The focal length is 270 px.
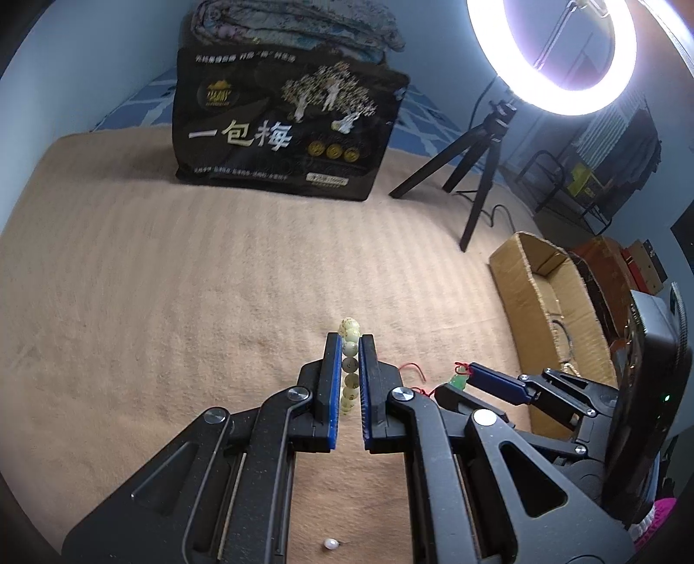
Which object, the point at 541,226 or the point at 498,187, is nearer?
the point at 498,187

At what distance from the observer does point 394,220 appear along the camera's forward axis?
1.057ft

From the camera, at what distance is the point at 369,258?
0.271m

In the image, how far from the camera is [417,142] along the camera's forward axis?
0.540 metres

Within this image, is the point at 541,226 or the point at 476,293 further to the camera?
the point at 541,226

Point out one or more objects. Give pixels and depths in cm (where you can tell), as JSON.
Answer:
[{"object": "pale bead bracelet", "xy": [350, 362]}, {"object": "tan blanket", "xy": [173, 282], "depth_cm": 18.8}]

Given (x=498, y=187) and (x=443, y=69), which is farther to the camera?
(x=443, y=69)

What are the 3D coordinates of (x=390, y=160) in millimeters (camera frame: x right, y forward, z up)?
(70, 409, 187)

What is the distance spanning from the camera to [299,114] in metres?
0.236

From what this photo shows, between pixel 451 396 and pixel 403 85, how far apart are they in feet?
0.937

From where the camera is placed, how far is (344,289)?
9.45 inches

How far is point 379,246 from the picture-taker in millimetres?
286

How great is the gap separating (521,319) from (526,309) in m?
0.015

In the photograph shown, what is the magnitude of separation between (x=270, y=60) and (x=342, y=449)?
33.3 centimetres

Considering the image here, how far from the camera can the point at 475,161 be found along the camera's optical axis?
33.5 cm

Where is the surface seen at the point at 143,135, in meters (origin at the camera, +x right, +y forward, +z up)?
(-0.304, 0.270, 0.206)

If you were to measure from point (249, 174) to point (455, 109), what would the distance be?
1723 millimetres

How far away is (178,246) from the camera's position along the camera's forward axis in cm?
20.7
